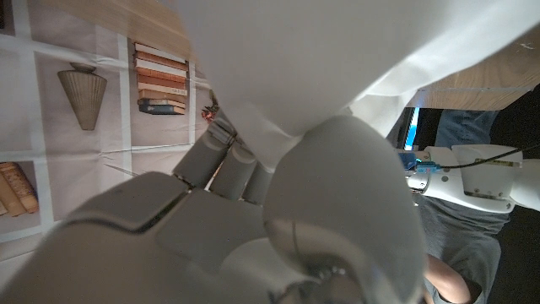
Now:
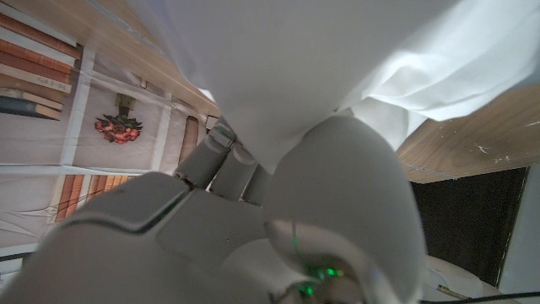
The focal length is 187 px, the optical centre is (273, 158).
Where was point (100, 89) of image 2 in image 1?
[201, 89]
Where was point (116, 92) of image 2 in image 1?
[209, 89]
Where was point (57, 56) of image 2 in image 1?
[178, 72]
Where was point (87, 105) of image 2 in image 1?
[196, 101]
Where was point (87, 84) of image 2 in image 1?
[194, 87]
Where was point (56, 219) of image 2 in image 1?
hidden
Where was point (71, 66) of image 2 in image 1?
[185, 77]
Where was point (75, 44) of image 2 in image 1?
[184, 61]
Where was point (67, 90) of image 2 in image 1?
[186, 94]
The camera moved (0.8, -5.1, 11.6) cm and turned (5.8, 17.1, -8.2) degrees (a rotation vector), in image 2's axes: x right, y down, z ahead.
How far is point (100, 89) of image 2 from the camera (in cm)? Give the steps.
Same point in image 1: (201, 89)
Lens distortion: small, but non-square pixels can throw off triangulation
Depth ≈ 41.8 cm
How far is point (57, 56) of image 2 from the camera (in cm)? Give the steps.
Same point in image 1: (178, 72)
Lens distortion: small, but non-square pixels can throw off triangulation
Depth ≈ 35.6 cm
